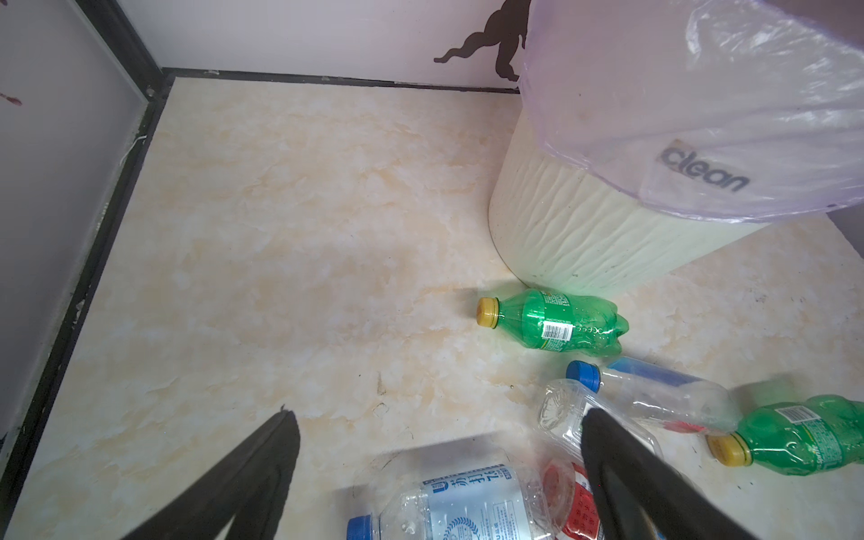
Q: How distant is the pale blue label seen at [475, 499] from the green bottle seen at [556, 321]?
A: 6.6 inches
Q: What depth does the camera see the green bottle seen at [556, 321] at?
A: 12.3 inches
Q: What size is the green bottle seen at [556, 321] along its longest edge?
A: 6.4 inches
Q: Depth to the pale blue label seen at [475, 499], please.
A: 9.5 inches
